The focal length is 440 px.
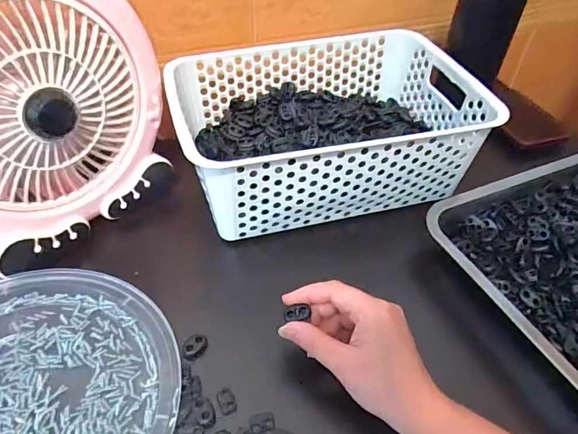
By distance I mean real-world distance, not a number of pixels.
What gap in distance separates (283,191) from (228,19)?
26.6 centimetres

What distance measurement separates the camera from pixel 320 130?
1.643 ft

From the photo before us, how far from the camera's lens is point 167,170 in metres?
0.495

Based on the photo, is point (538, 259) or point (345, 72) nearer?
point (538, 259)

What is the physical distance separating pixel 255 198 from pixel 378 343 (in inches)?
6.86

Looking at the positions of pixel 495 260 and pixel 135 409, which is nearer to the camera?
pixel 135 409

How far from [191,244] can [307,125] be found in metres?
0.194

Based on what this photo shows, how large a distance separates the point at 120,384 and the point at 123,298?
3.05 inches

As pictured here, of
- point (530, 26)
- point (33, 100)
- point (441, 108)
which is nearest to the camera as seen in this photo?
point (33, 100)

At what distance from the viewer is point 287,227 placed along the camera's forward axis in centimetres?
45.2

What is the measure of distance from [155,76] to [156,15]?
0.321 feet

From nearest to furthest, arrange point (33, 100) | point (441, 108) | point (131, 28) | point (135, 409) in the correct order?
point (135, 409) → point (33, 100) → point (131, 28) → point (441, 108)

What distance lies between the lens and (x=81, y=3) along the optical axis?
37.5 centimetres

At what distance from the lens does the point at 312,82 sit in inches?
22.94

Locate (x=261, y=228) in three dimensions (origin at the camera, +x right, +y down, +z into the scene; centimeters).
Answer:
(-2.9, 1.2, 44.4)

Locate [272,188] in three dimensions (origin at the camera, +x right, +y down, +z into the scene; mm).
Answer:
(-15, -27, 403)

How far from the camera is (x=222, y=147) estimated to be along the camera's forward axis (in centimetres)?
50.1

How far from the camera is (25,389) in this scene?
1.069 ft

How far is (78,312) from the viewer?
0.376m

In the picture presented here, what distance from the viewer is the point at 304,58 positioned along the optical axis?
56.1cm

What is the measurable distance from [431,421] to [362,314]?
7.9 cm

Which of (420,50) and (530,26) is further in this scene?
(530,26)

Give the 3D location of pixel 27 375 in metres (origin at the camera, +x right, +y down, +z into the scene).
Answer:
(-0.204, 0.123, 0.333)
